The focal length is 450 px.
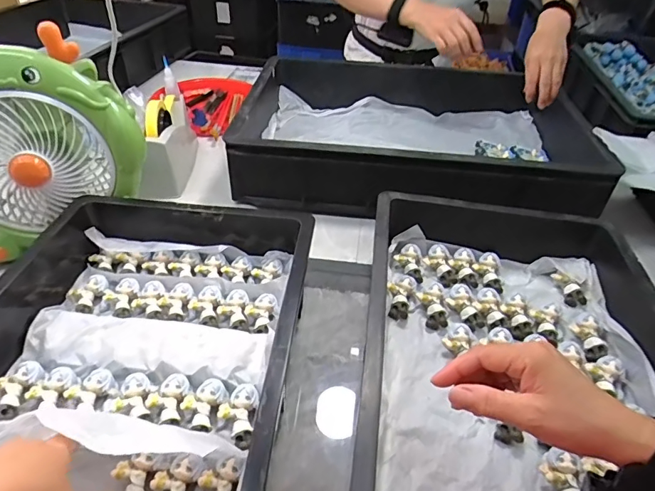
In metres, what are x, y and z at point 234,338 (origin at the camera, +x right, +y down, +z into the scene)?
(-0.101, 0.101, 0.488)

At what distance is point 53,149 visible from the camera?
0.601 m

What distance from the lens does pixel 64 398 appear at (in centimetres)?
42.5

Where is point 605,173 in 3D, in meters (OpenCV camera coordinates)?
(0.365, -0.095, 0.592)

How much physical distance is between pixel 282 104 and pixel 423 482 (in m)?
0.768

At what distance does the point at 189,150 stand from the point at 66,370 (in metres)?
0.476

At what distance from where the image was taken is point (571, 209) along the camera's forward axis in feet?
1.991

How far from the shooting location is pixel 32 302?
0.510m

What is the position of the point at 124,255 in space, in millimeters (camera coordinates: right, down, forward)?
(-263, 13, 582)

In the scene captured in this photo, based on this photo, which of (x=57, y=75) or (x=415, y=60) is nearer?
(x=57, y=75)

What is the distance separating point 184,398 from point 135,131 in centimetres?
33.4

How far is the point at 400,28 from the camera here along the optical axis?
818mm

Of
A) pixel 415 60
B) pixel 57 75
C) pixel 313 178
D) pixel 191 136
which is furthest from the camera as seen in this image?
pixel 415 60

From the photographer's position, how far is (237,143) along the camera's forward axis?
0.665 meters

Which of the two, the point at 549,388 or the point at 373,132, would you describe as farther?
the point at 373,132

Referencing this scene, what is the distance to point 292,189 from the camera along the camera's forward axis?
2.332ft

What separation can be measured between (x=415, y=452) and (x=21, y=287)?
472 mm

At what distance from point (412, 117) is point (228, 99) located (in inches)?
16.12

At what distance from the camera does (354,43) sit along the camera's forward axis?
1118 mm

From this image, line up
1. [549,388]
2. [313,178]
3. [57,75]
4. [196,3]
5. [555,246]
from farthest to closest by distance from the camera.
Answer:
1. [196,3]
2. [313,178]
3. [555,246]
4. [57,75]
5. [549,388]

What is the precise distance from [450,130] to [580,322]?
0.482m

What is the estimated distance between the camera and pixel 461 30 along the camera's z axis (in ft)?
2.507
